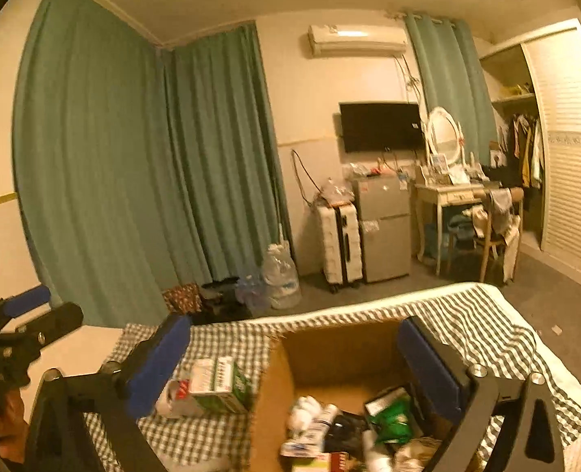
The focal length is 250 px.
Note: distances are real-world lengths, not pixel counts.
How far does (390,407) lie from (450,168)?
2170 mm

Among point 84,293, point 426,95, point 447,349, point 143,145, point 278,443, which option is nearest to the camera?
point 447,349

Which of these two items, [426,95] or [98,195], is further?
[426,95]

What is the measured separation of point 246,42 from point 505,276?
282.7 cm

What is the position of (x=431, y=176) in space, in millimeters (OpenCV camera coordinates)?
(1159, -498, 1800)

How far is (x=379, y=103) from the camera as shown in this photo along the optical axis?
1796 millimetres

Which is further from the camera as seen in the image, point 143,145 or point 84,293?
point 143,145

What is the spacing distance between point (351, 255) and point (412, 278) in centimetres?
55.0

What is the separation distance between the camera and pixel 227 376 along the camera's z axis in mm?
363

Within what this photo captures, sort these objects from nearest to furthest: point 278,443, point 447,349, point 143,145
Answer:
point 447,349
point 278,443
point 143,145

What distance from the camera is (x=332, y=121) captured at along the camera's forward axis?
1.92 m

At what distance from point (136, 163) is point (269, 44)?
1511 mm

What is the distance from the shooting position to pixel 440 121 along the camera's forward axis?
70.35 inches

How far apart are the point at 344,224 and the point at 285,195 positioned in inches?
24.47

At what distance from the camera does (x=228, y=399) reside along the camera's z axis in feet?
1.14

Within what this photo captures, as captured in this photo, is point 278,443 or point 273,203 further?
point 273,203

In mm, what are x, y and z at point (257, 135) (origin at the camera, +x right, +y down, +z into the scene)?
(-277, -848, 1994)

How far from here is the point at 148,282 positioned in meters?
1.41

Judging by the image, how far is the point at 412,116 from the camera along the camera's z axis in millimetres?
1815

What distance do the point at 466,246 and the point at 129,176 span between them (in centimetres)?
255.0

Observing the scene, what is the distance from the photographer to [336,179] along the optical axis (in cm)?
204.2

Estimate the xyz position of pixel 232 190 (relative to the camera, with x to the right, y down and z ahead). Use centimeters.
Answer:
(-50.7, -39.5, 212.9)

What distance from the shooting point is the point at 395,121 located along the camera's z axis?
6.021 feet
